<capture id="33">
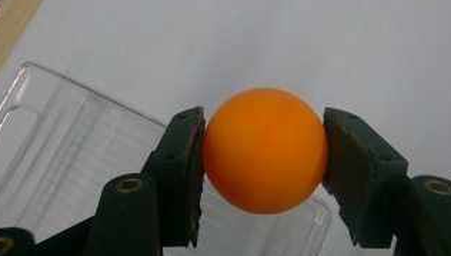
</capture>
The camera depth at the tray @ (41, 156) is 32 cm.
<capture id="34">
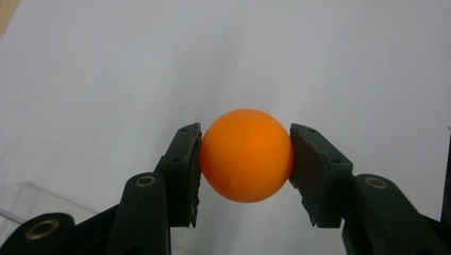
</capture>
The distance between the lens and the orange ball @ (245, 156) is 8 cm.
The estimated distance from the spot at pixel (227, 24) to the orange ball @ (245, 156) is 21 cm.
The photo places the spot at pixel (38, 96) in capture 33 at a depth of 34 cm.
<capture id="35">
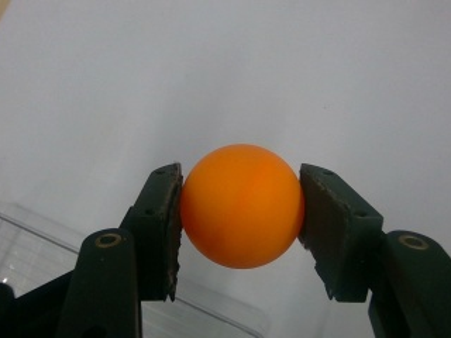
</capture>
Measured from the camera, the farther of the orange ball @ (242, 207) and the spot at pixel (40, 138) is the spot at pixel (40, 138).
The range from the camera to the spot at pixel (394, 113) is 25 cm.
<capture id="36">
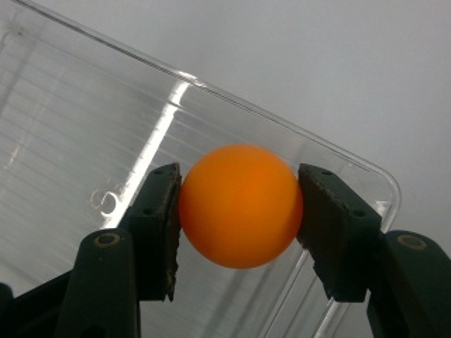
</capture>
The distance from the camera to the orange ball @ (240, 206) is 8 cm.
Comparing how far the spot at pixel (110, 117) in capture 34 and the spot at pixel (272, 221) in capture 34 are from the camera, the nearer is the spot at pixel (272, 221) in capture 34.
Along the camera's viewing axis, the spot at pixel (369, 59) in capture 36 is 19 cm out.
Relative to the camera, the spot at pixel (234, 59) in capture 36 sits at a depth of 20 cm.
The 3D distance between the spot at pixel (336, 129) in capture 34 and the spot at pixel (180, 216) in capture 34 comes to 18 cm.
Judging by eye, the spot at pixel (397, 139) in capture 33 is 24 cm from the camera.
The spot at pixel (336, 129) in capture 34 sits 21 cm from the camera.
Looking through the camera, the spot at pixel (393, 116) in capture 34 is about 20 cm away.
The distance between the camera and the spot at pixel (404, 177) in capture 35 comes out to 23 cm.
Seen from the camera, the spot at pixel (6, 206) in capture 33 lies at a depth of 32 cm.
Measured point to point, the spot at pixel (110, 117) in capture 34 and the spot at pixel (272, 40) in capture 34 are 19 cm apart.
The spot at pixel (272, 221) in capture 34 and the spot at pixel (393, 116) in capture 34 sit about 14 cm from each other.
